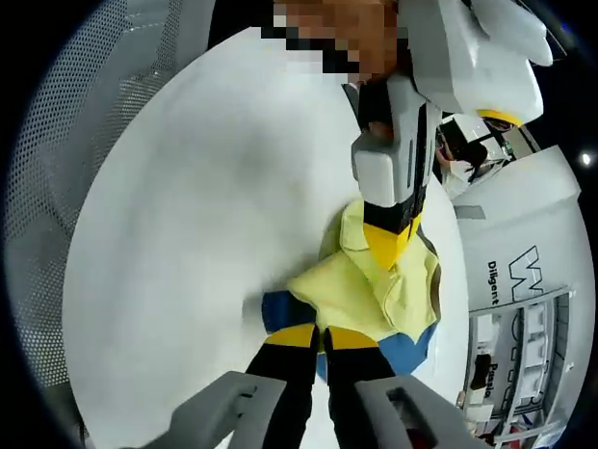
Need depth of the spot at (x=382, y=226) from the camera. Depth: 11.6 centimeters.
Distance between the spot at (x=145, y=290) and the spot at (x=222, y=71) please I'd say 23.7 centimeters.
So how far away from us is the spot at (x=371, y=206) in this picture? Somewhere near 11.7 centimeters.
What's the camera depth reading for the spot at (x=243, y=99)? The camera is 18.7 centimeters from the spot at (x=243, y=99).
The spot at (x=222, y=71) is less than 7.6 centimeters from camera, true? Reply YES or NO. NO
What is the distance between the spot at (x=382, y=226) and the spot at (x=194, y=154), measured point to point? The distance is about 14.7 centimeters.
